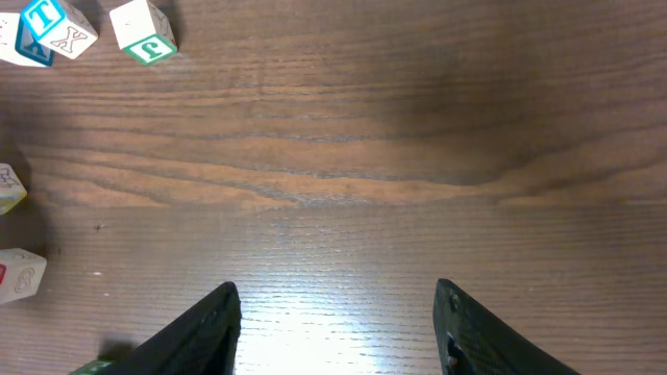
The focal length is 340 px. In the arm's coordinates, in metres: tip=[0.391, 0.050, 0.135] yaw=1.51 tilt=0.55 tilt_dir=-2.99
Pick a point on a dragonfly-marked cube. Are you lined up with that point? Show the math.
Dragonfly-marked cube: at (142, 27)
Spot straight below the gripper: (356, 257)
Gap right in the picture ≈ -0.149 m
Gap up in the picture ≈ 0.159 m
Picture right, in the arm's axes = (cos(yaw), sin(yaw)) = (cos(1.51), sin(1.51)) = (0.061, 0.998)
Picture up, in the arm's axes = (-sin(yaw), cos(yaw)) = (-0.998, 0.061)
Move = gap right * picture right + gap up * picture up = -0.149 * (0.061, 0.998) + 0.159 * (-0.998, 0.061) = (-0.168, -0.139) m
New position = tip + move = (0.391, 0.050) + (-0.168, -0.139) = (0.223, -0.089) m
Length of the move = sqrt((-0.168)^2 + (-0.139)^2) = 0.218 m
Lined up (within 0.02 m)? 0.218 >= 0.02, so no
